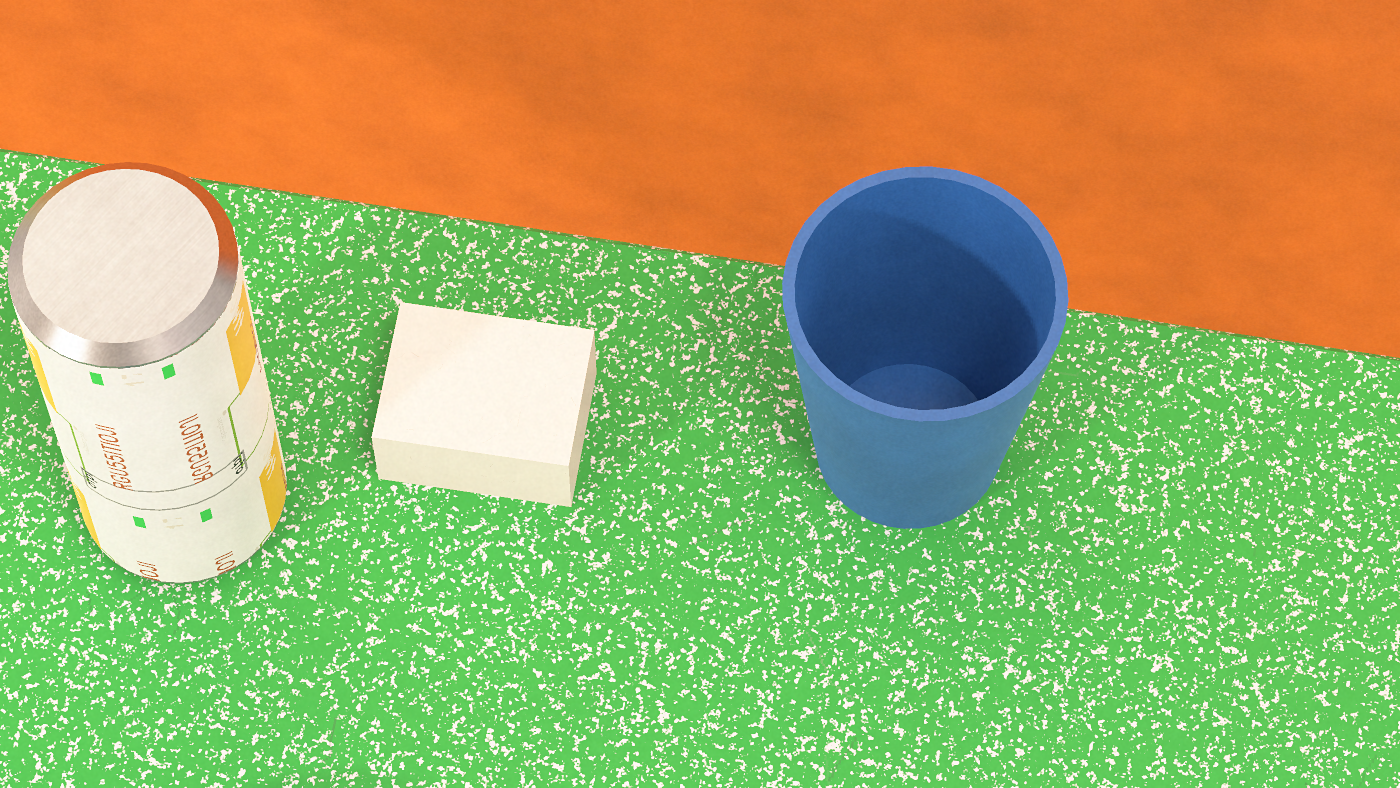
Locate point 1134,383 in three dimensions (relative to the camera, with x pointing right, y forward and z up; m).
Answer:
(0.114, 1.081, 0.003)

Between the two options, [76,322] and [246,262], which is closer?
[76,322]

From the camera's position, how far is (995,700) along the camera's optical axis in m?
1.042

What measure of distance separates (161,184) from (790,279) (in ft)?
0.504

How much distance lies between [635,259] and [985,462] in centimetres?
12.4

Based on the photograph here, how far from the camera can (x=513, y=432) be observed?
3.432 ft

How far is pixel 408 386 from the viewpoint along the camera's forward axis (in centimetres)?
105.1

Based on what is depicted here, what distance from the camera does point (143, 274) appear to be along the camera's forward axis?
943 millimetres

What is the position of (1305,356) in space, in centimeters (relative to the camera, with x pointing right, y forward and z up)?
(15.9, 108.4, 1.0)

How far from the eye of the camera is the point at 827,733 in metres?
1.038

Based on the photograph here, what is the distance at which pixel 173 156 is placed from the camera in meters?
1.549

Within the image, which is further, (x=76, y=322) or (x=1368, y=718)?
(x=1368, y=718)

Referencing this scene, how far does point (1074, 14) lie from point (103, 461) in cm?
47.1

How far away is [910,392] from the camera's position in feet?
3.526

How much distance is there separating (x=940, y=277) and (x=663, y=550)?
10.0 centimetres

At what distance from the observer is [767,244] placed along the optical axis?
1.533 m
